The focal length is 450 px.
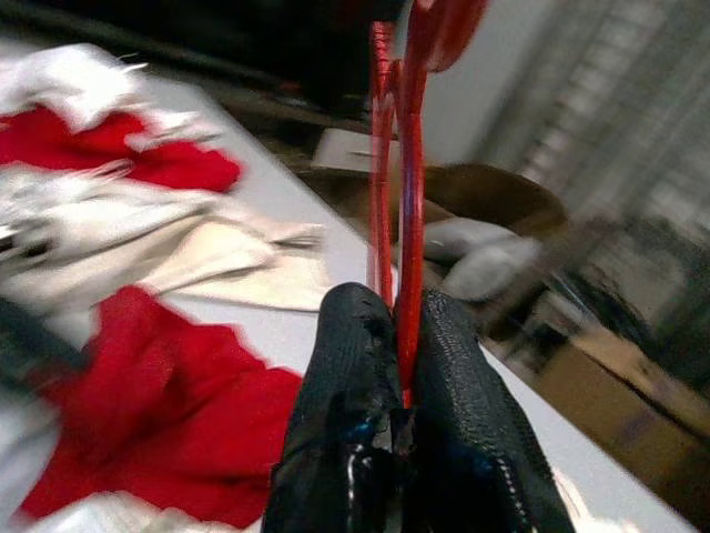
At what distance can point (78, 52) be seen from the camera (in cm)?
67.2

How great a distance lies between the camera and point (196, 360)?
363mm

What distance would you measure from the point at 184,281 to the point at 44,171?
263 millimetres

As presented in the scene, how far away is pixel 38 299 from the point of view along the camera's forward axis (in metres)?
0.420

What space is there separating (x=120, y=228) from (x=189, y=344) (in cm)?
20.2

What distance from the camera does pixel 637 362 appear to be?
1.233 m

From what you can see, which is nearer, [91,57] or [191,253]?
[191,253]

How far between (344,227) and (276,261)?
0.259 m

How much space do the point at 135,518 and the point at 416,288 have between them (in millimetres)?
243

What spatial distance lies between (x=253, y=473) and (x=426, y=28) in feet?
0.982

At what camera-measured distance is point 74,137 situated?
2.041ft

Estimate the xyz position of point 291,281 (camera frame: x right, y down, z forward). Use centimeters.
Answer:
(-8.6, 2.5, 62.1)

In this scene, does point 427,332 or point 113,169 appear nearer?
point 427,332

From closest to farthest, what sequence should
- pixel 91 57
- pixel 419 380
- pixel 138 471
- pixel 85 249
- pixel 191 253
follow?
pixel 419 380 < pixel 138 471 < pixel 85 249 < pixel 191 253 < pixel 91 57

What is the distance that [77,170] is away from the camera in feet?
2.055

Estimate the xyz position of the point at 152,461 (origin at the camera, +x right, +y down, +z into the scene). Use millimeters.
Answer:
(-138, 136, 309)

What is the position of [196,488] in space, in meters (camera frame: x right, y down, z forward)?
(-0.104, 0.149, 0.297)

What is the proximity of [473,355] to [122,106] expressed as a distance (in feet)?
2.436

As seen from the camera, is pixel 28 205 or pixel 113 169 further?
pixel 113 169

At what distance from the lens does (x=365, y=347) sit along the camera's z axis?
69 millimetres

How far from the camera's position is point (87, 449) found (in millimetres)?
312

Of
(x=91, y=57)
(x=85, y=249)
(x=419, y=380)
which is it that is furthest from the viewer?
(x=91, y=57)

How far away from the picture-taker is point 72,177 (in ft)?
1.958
